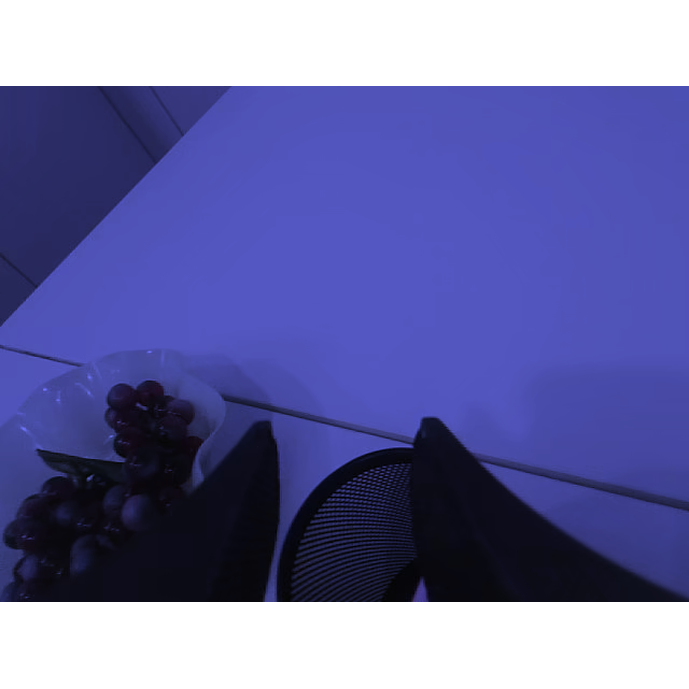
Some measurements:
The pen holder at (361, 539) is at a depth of 22 cm.
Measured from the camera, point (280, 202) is 59 cm away.
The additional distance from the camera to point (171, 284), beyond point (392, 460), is 37 cm.
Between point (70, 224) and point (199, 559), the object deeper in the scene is point (70, 224).
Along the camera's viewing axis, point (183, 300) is 54 cm out.
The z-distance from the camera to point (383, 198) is 52 cm.
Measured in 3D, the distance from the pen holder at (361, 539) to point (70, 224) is 114 cm.
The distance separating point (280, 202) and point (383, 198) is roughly 13 cm.
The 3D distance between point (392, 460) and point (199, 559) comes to 14 cm.
